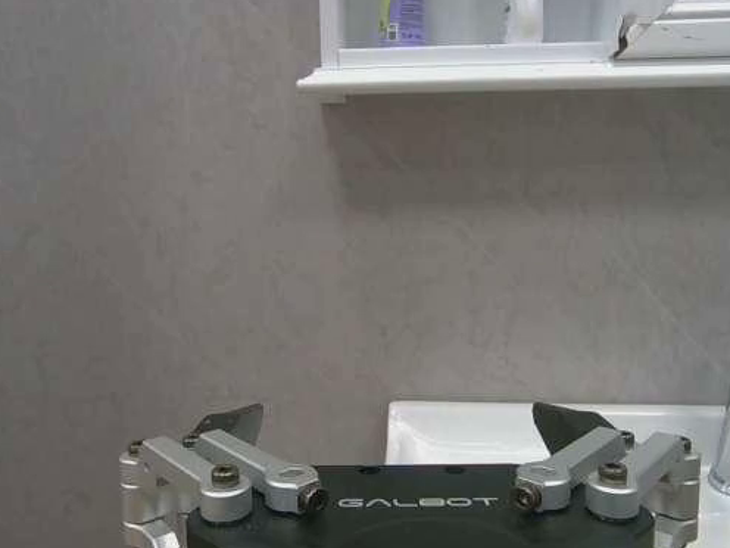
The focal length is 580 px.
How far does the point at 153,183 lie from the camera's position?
714mm

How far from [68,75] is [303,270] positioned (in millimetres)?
366

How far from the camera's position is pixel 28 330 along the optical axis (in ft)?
2.531

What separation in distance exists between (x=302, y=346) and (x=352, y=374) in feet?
0.240

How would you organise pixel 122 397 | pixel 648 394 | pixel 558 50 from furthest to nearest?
pixel 122 397
pixel 648 394
pixel 558 50

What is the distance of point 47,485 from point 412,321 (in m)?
0.575

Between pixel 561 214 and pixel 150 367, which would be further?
pixel 150 367

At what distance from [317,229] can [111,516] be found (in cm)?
51.5

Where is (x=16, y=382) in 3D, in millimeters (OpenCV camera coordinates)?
(-476, 148, 790)

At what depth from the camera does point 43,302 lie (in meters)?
0.761

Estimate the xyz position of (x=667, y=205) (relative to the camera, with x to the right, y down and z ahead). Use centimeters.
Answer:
(34.7, -7.8, 66.0)

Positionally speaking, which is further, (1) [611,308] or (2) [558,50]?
(1) [611,308]

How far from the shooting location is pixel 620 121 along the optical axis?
646mm

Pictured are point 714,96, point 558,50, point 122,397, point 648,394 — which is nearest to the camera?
point 558,50

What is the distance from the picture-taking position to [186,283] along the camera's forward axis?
0.736 m

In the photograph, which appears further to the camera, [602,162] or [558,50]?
[602,162]

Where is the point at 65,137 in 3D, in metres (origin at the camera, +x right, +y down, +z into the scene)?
(-0.368, -0.167, 0.712)

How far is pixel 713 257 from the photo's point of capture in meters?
0.666

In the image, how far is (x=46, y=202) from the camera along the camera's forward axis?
0.732 metres

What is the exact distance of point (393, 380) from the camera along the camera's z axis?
28.97 inches

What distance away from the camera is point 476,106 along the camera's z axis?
2.159ft

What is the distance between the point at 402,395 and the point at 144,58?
20.24 inches

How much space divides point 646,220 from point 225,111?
1.663ft
